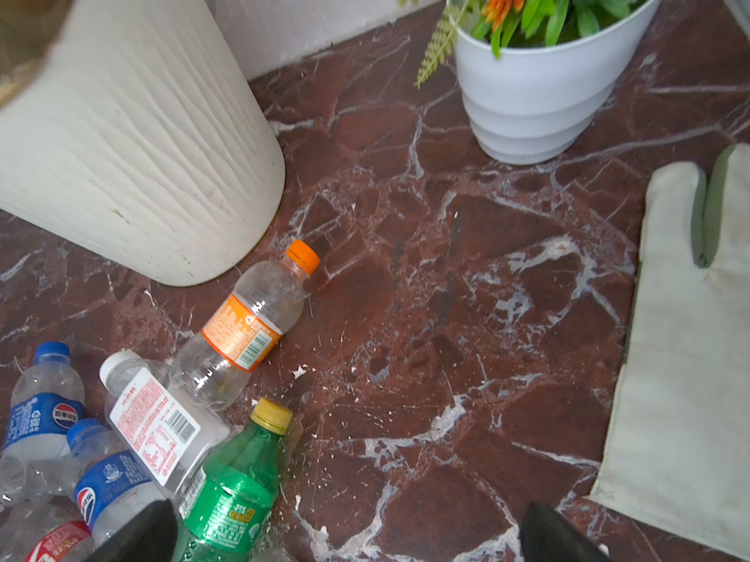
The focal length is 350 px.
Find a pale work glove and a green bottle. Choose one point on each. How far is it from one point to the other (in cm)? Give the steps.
Pale work glove: pixel (735, 380), depth ≈ 21.4 cm
Green bottle: pixel (235, 488), depth ≈ 24.8 cm
Difference in the image plane ≈ 32.3 cm
Depth difference = 24.8 − 21.4 = 3.4 cm
Straight-line distance = √(difference in the image plane² + depth difference²) = √(32.3² + 3.4²) = 32.5 cm
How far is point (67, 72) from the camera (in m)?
0.198
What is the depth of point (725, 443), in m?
0.209
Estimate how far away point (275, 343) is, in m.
0.318
